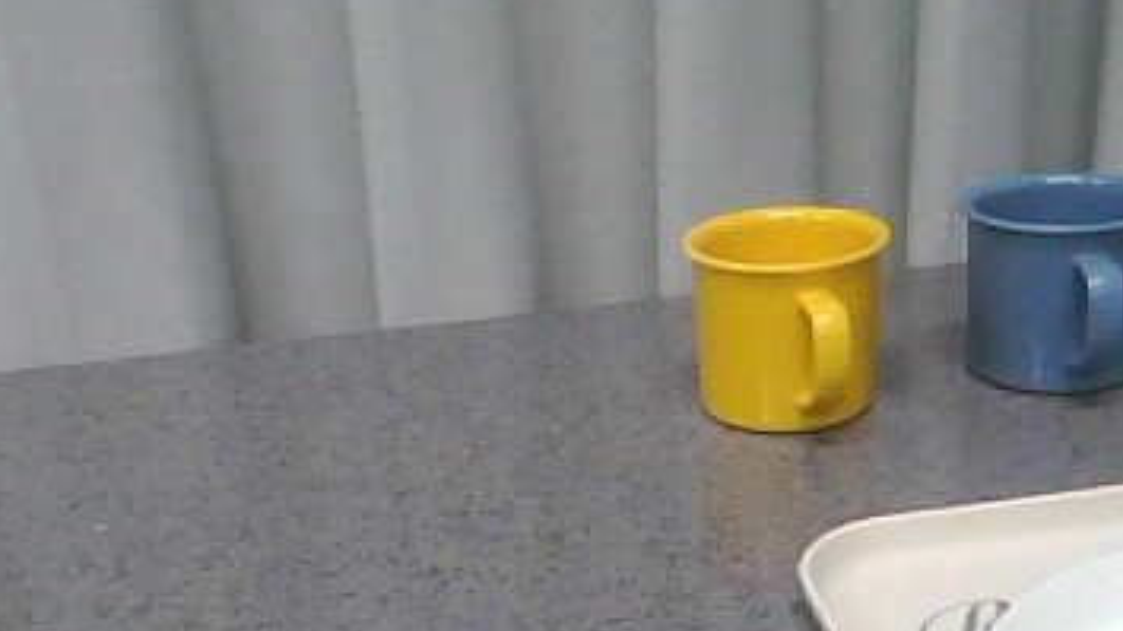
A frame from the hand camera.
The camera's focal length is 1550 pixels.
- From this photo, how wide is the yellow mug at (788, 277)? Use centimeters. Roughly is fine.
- 7 cm or so.
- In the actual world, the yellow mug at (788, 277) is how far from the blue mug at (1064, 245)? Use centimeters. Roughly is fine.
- Somewhere around 10 cm.
